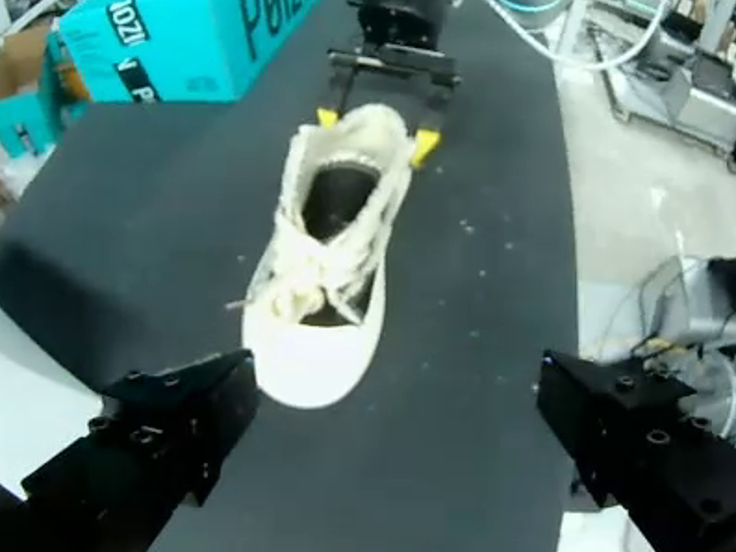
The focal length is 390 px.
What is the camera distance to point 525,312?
0.980 feet

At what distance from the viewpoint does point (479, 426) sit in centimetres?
26.0

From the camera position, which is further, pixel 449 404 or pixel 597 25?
pixel 597 25

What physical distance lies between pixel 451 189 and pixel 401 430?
0.721 ft

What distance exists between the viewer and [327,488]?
243 mm

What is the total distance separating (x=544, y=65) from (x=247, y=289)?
19.43 inches

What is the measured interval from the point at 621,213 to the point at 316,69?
126.4cm

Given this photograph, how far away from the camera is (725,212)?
121.6 cm

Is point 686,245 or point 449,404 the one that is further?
point 686,245

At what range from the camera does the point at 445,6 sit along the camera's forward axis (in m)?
0.292

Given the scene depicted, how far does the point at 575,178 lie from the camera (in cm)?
129.6

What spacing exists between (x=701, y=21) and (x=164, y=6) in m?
2.946

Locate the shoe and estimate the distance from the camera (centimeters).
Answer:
(332, 249), 23.4 centimeters

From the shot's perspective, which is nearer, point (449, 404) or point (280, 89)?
point (449, 404)

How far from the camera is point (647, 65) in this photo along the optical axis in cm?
153.3

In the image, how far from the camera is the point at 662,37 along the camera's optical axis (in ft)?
4.517

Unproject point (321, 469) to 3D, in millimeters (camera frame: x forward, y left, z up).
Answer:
(250, 34, -136)

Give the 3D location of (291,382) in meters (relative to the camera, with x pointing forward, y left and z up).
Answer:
(0.251, 0.050, -0.071)
